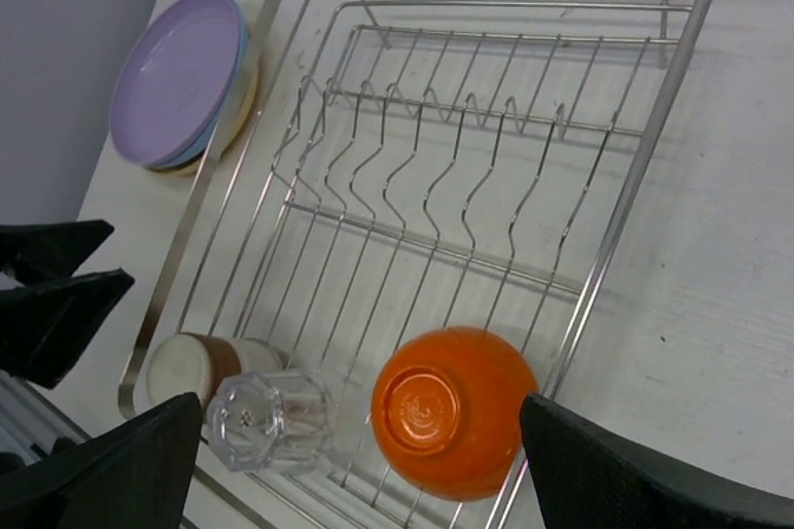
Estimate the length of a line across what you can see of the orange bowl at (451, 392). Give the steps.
Actual span: about 10.8 cm
Edges: (414, 485), (487, 331)
Span in pixels = sqrt((487 - 414)^2 + (485 - 331)^2) = 170 px
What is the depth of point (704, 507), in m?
0.07
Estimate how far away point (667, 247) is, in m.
0.34
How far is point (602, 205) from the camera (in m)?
0.36
